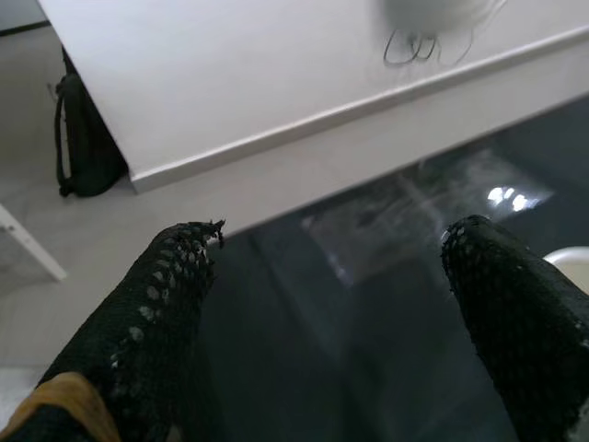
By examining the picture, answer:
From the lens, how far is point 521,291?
68mm

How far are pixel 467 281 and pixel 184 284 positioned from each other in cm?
6.2

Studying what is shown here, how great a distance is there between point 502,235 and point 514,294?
1.7cm

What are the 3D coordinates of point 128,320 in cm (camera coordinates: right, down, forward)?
(-2.7, 1.8, 6.2)

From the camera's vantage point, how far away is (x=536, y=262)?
0.071m

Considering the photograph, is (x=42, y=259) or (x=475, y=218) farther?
(x=42, y=259)

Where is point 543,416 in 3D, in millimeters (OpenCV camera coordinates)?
(42, 34, 62)

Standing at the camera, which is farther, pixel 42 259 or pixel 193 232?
pixel 42 259

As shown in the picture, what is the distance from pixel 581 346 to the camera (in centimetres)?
5.6

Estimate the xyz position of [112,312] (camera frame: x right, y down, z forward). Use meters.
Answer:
(-0.031, 0.017, 0.064)

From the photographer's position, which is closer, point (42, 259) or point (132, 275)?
point (132, 275)

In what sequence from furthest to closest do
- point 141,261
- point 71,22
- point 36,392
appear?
1. point 71,22
2. point 141,261
3. point 36,392

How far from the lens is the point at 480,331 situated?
79mm

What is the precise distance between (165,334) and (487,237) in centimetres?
6.9

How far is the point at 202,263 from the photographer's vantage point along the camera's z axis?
0.289 ft

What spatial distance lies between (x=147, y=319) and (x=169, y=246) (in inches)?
0.82

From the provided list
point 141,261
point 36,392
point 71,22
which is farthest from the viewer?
point 71,22

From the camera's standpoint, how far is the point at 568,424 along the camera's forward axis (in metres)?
0.057

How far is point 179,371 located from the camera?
0.223ft

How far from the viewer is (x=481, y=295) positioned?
0.257 ft

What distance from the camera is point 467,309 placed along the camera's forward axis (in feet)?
0.276
